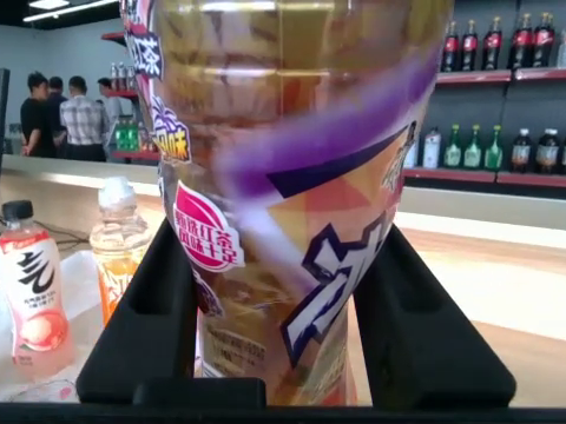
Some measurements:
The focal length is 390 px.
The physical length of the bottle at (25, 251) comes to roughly 21.1 centimeters.
